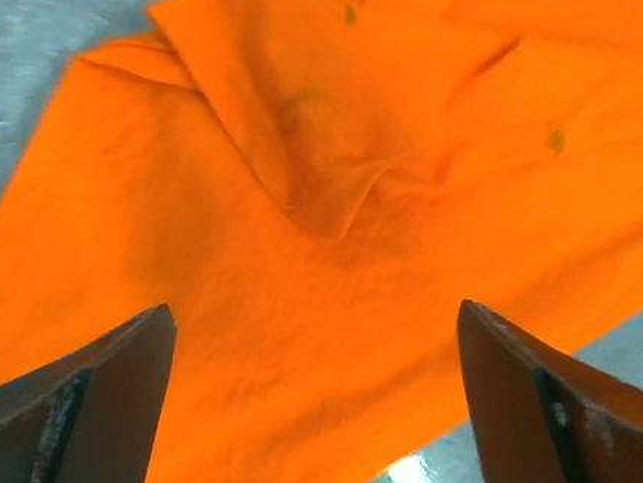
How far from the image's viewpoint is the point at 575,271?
296 millimetres

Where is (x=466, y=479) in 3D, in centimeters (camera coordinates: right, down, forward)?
(7.0, 11.5, 27.8)

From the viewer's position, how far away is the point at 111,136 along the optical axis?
0.25 m

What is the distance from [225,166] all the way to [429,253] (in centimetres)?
10.4

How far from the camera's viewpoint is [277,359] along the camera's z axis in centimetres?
25.7

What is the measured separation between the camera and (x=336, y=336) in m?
0.26

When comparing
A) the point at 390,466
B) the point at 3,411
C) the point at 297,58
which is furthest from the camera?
the point at 390,466

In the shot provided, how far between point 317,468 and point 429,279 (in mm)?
101

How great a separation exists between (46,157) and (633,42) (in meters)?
0.30

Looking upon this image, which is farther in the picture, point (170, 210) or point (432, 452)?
point (432, 452)

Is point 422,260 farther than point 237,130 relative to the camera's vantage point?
Yes

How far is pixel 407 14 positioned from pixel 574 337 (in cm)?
18.0

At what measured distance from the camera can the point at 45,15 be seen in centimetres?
24.5

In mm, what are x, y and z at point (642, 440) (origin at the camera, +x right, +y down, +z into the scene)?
(36, 23, 65)

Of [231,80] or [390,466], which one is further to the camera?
[390,466]

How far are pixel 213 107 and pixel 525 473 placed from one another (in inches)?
7.56

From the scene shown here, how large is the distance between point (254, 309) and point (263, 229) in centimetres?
3.6

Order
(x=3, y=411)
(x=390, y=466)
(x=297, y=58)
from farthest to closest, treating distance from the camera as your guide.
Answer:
(x=390, y=466) → (x=297, y=58) → (x=3, y=411)

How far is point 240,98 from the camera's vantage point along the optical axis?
24.6 centimetres

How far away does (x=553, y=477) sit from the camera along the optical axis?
8.8cm

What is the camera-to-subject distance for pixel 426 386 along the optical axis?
272mm

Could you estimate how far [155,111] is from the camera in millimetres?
251

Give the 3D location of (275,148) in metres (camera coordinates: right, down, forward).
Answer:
(-0.020, -0.040, 0.249)
